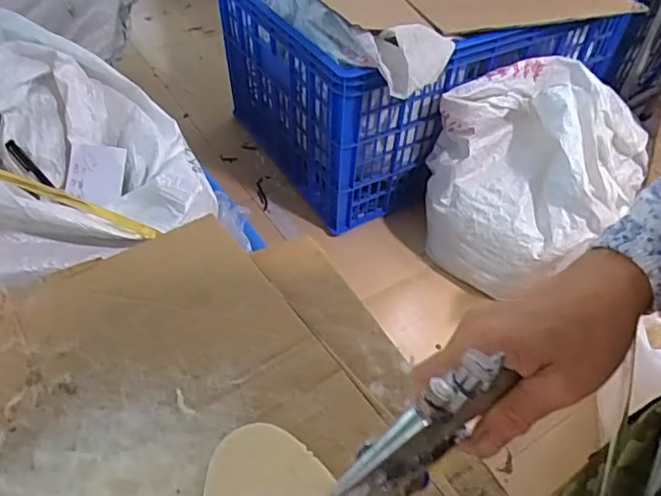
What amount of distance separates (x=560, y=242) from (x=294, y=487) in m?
1.072

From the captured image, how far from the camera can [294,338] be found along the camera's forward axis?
451 millimetres

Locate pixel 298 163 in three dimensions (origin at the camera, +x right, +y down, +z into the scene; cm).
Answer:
(-9.3, -24.5, 159.5)

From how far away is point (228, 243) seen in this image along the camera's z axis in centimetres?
52.1

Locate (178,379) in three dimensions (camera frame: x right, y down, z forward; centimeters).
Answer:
(-11.5, 9.9, 41.6)

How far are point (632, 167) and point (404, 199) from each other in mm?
583

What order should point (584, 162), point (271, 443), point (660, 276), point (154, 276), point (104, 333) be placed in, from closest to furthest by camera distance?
point (660, 276) < point (271, 443) < point (104, 333) < point (154, 276) < point (584, 162)

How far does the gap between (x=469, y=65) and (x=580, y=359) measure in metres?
1.221

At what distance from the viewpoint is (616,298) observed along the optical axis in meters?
0.270

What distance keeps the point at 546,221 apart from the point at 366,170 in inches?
18.42

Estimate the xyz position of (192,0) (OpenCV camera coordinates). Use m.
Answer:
(-0.601, -1.080, 2.383)

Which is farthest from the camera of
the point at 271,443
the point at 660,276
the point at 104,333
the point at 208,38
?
the point at 208,38

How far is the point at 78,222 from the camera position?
1.845ft

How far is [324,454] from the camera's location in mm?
386

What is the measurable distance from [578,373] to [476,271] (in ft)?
3.787

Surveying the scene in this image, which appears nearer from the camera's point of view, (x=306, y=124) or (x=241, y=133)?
(x=306, y=124)

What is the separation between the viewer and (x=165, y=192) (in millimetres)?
620

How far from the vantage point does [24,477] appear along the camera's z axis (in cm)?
36.4

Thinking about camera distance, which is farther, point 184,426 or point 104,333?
point 104,333

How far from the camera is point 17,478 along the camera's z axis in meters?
0.364

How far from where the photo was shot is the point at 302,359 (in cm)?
43.9

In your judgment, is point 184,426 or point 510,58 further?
point 510,58

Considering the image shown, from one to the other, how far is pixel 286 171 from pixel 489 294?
69.7 centimetres
